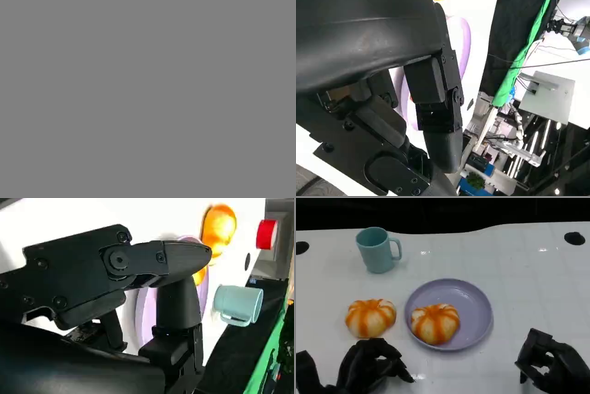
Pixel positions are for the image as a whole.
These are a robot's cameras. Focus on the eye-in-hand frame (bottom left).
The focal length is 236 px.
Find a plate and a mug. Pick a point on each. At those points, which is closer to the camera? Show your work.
Plate: at (145, 302), depth ≈ 27.3 cm
Mug: at (238, 305), depth ≈ 51.9 cm
Compare the depths: 27.3 < 51.9
Closer: plate
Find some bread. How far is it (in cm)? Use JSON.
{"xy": [219, 228], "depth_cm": 39.5}
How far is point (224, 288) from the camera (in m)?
0.545
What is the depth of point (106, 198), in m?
0.214
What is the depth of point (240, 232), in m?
0.592
